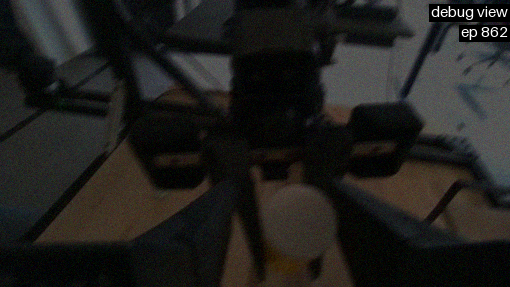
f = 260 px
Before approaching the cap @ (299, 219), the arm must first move 0.3 centimetres to the right and 0.1 centimetres down.
